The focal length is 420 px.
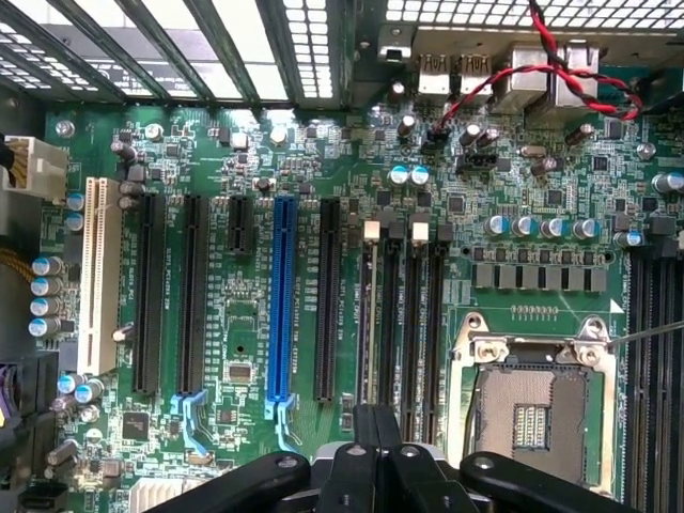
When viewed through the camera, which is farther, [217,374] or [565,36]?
[217,374]

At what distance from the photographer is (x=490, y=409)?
19.1 centimetres

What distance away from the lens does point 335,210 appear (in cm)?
18.5

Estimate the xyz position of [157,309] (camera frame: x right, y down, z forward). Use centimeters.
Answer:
(-8.4, 2.2, 19.2)

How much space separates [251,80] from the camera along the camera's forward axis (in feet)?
0.57

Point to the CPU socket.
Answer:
[534,406]

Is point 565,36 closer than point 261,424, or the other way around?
point 565,36

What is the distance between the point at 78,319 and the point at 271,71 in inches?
5.59

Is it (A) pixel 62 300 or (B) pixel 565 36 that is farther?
(A) pixel 62 300

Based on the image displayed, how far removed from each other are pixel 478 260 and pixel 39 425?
0.21 metres

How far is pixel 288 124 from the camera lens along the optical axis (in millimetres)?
196

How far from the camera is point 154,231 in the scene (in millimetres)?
190

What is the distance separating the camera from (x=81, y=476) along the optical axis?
193 mm

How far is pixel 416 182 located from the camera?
0.612 feet

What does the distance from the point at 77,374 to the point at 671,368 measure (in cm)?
27.3

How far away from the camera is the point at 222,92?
0.601 ft

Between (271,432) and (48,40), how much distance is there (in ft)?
0.58

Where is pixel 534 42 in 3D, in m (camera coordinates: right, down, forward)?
(0.076, -0.086, 0.164)
